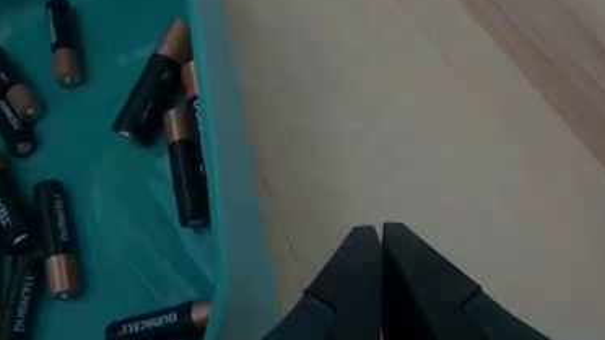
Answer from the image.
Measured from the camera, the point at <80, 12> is 23.1 cm away.
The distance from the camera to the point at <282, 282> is 17.3 cm.
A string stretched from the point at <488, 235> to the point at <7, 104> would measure 18.7 cm.
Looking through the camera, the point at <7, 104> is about 21.2 cm away.
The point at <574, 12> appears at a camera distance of 17.9 cm.
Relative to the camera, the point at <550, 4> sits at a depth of 18.2 cm.
